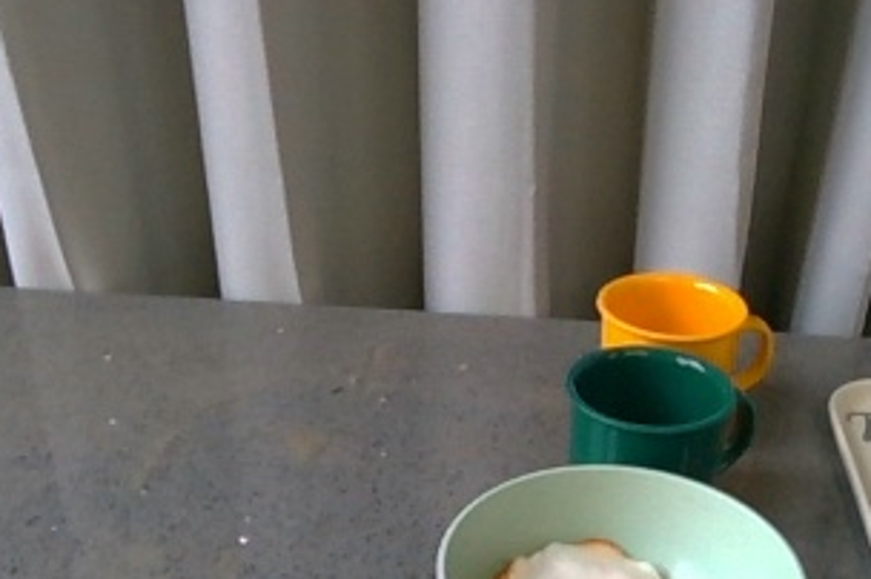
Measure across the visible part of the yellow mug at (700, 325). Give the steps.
Physical span ≈ 9.9 cm
Endpoints: (598, 294), (771, 348)
Span in pixels = √((771 − 598)² + (348 − 294)²) = 181 px
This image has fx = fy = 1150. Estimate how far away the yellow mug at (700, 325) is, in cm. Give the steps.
Depth = focal length × physical span ÷ span in pixels = 1150 × 9.9 ÷ 181 = 62.9 cm
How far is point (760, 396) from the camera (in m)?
0.636
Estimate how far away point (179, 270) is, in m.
0.756
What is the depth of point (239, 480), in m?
0.554
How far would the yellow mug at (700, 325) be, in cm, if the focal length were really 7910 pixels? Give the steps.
Depth = focal length × physical span ÷ span in pixels = 7910 × 9.9 ÷ 181 = 432.6 cm
